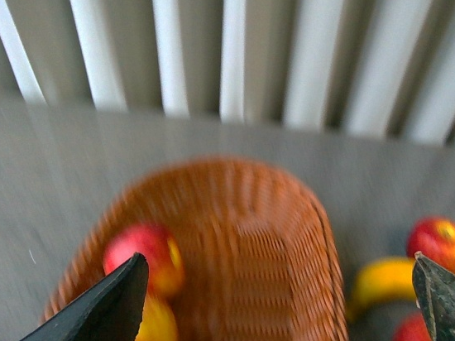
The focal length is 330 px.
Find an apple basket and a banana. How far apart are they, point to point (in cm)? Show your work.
Apple basket: pixel (259, 307), depth ≈ 29.6 cm
Banana: pixel (384, 281), depth ≈ 31.0 cm
Offset in the image plane ≈ 12.0 cm
Depth offset = 31.0 − 29.6 = 1.4 cm
Total distance = √(offset in the image plane² + depth offset²) = √(12.0² + 1.4²) = 12.1 cm
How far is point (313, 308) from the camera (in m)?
0.258
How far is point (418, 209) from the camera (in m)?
0.438
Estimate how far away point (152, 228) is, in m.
0.282
